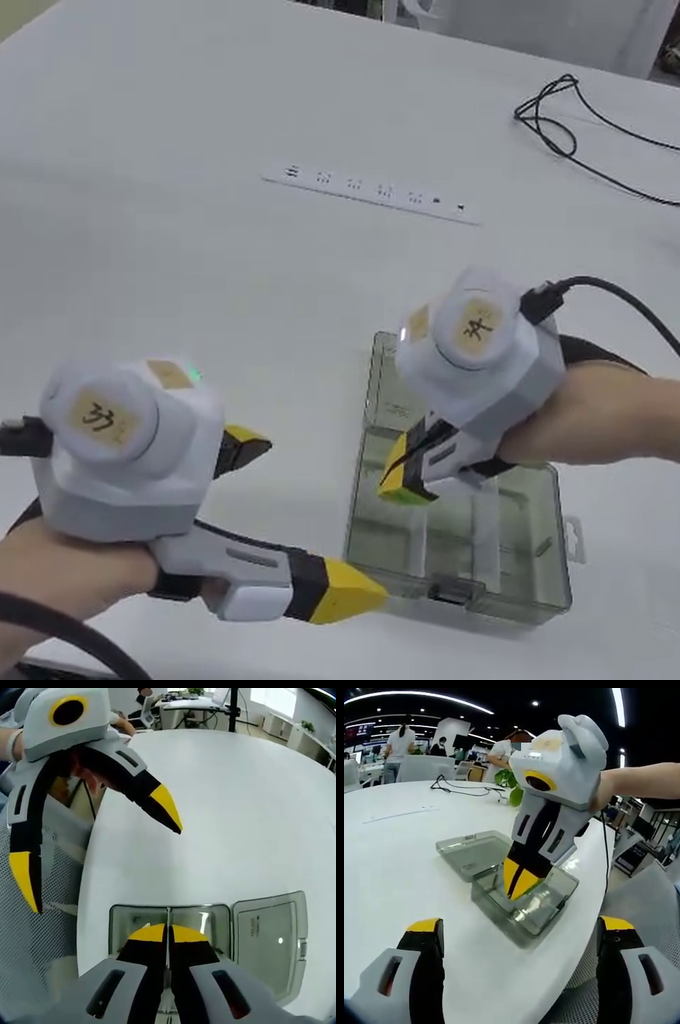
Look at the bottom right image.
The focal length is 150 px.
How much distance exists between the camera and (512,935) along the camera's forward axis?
0.18 metres

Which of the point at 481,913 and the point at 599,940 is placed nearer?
the point at 599,940

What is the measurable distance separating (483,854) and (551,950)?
205 mm

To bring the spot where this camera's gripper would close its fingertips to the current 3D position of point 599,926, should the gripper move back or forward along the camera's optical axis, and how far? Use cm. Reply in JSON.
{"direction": "back", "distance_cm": 2.8}

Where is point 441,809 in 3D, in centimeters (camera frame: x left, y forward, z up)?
(25.0, 46.3, 16.3)

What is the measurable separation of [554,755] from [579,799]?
43mm

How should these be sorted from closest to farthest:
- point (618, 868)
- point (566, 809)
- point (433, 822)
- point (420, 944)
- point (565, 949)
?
point (420, 944), point (566, 809), point (565, 949), point (433, 822), point (618, 868)

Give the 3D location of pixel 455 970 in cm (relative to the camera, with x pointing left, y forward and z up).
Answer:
(6.5, 12.0, -12.9)

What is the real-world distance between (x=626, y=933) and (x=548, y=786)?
0.12m

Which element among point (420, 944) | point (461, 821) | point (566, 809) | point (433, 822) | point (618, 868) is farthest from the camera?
point (618, 868)

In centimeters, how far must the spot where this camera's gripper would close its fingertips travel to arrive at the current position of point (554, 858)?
7.0

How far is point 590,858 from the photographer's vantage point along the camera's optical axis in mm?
487

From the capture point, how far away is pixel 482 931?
176 mm

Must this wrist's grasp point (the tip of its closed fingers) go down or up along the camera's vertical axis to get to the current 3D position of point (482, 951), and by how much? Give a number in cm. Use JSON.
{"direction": "down", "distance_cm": 6.0}

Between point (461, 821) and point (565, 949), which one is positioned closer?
point (565, 949)

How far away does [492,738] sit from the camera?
406.1 centimetres

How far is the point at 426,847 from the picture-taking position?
27.8 centimetres

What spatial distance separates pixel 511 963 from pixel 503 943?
31 mm

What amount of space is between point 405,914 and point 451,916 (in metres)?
0.07

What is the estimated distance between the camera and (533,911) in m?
0.23

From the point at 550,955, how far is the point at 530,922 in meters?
0.06

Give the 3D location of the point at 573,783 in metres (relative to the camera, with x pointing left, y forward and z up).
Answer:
(-0.045, 0.093, 0.054)

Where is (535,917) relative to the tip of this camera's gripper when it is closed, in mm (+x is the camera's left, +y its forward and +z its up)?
(-27, 104, -40)

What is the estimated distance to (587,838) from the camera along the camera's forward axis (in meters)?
0.70

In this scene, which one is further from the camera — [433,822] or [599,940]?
[433,822]

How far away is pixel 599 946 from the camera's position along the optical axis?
7.4 cm

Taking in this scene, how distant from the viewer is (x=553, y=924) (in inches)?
8.52
